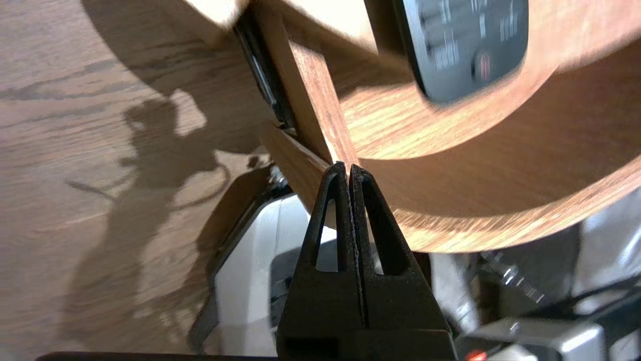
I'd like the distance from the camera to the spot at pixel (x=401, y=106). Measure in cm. 23.0 centimetres
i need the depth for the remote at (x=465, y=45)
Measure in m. 0.105 metres
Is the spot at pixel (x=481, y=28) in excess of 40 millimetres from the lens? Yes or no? yes
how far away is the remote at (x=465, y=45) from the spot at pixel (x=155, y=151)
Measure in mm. 665 millimetres
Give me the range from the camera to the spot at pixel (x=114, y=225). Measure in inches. 26.6 inches
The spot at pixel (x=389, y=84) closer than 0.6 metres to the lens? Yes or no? yes
